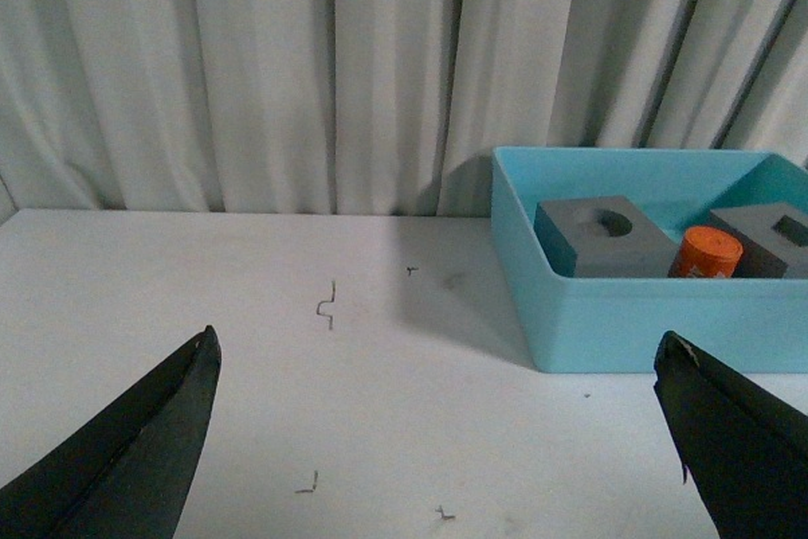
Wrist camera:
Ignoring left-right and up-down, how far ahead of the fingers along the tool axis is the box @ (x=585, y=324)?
Approx. 23.3 cm.
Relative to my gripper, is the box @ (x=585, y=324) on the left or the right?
Right.
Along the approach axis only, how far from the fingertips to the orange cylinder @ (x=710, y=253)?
Approx. 29.7 cm.
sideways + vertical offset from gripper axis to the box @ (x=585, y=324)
Right: 14.8 cm / down: 19.7 cm.
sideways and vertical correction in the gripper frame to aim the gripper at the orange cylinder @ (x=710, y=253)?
Right: 27.1 cm / down: 17.5 cm.
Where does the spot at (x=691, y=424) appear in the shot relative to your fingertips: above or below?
Below.
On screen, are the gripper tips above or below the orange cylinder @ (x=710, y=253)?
Below.
